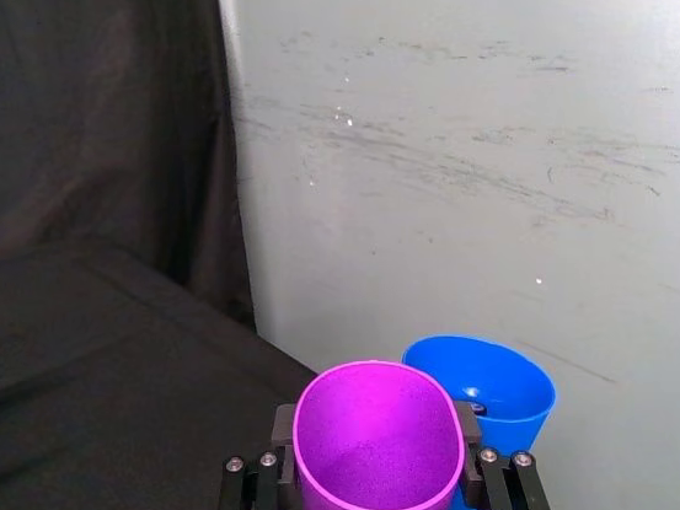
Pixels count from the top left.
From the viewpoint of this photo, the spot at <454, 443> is 14.4 cm away.
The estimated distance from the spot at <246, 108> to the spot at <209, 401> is 60.6 cm.
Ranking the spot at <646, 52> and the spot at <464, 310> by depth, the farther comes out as the spot at <464, 310>.
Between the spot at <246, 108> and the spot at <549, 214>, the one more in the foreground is the spot at <549, 214>.
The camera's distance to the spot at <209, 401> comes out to 44.0 cm.
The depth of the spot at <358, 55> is 67.0 cm.
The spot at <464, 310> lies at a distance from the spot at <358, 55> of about 38.0 cm.
